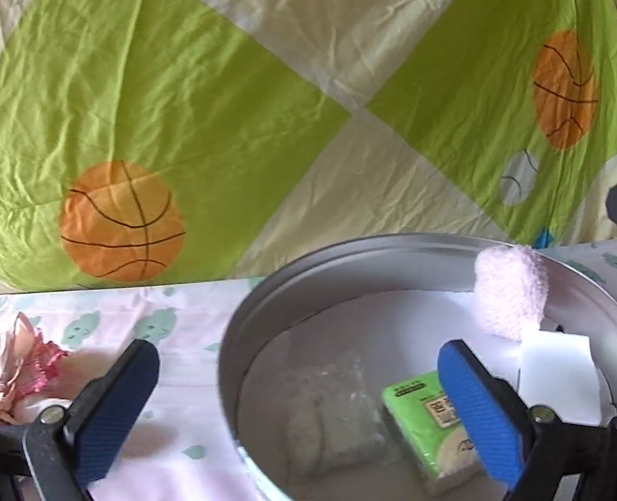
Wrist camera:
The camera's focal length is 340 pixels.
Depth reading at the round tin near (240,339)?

20.2 centimetres

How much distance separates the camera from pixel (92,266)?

32.8 centimetres

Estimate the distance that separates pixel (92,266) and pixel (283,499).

34.4 centimetres

